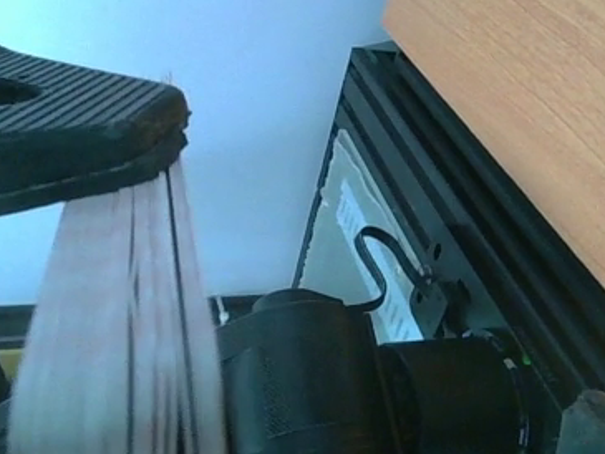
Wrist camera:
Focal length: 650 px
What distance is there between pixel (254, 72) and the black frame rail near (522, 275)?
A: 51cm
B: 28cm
B
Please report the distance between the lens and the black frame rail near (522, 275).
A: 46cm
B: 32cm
B
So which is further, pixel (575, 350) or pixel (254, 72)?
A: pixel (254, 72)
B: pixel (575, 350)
A
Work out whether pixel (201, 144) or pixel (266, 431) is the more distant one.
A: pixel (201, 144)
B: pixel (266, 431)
A
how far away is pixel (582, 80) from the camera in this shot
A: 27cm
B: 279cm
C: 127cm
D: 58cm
A
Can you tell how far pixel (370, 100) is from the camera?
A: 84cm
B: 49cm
B
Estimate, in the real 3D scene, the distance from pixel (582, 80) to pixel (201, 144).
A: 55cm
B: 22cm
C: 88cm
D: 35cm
D
